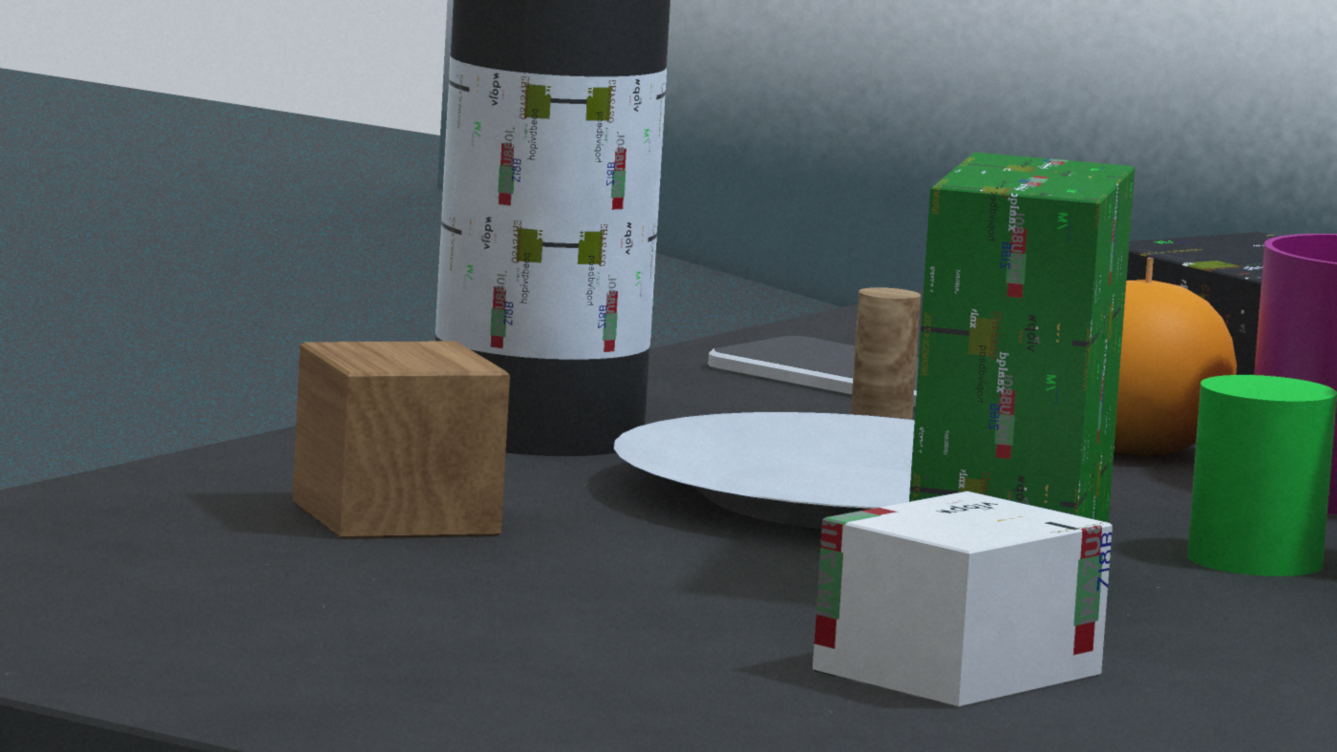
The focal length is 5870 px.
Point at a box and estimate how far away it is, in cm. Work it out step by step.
Position in the image: (962, 597)
Endpoints: (818, 588), (1105, 610)
Size in pixels = √((1105 - 818)² + (610 - 588)²) = 288 px
Actual size ≈ 10.2 cm
Depth = focal length × actual size / size in pixels = 5870 × 10.2 / 288 = 207.9 cm
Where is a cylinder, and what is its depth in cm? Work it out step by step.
Position in the image: (1262, 475)
Endpoints: (1253, 575), (1269, 376)
Size in pixels = √((1269 - 1253)² + (575 - 376)²) = 200 px
Actual size ≈ 7.8 cm
Depth = focal length × actual size / size in pixels = 5870 × 7.8 / 200 = 228.9 cm
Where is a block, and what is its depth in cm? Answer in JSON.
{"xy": [400, 439], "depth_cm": 219.1}
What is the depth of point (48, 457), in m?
5.673
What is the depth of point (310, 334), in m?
6.413
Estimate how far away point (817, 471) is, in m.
2.350
